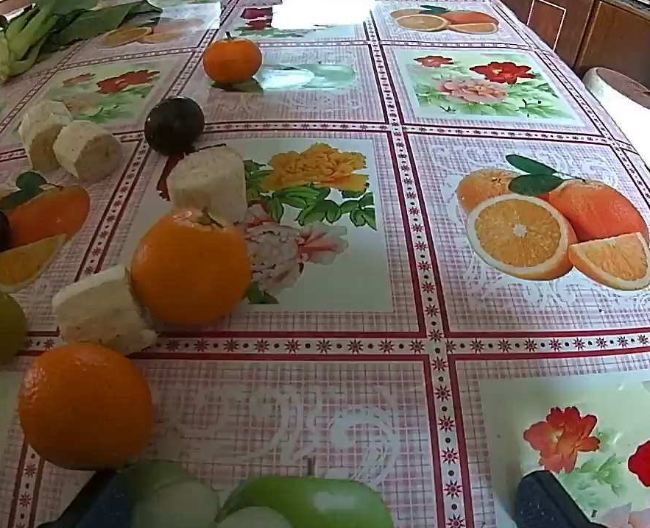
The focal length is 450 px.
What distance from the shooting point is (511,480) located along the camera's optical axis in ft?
0.34

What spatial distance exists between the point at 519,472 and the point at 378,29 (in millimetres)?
317

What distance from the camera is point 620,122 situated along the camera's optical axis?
895mm

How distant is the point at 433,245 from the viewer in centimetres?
15.9

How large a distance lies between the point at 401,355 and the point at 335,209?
0.217 ft

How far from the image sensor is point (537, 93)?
24.3 centimetres

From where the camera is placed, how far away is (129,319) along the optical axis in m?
0.12

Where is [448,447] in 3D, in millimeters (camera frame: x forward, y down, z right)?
(110, 48, 33)

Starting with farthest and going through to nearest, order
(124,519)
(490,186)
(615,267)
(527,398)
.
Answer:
(490,186) > (615,267) > (527,398) > (124,519)

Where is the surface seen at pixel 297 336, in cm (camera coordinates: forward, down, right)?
(13.4, 2.2, -0.8)

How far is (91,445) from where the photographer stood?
0.09 metres

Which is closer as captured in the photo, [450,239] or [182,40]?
[450,239]

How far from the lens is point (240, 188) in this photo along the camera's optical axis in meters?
0.16

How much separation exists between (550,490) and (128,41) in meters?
0.40

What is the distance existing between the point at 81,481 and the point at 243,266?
0.253 feet

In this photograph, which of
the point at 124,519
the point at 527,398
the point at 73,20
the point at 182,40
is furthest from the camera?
the point at 73,20

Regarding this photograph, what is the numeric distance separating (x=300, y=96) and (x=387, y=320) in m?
0.15

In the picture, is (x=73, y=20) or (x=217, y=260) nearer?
(x=217, y=260)

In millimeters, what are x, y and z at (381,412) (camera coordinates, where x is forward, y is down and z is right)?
(118, 40, 16)

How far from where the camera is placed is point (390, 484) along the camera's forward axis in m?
0.10

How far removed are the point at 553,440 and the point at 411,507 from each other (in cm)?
4.6

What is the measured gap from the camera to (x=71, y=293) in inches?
4.45

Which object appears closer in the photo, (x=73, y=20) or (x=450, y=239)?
(x=450, y=239)
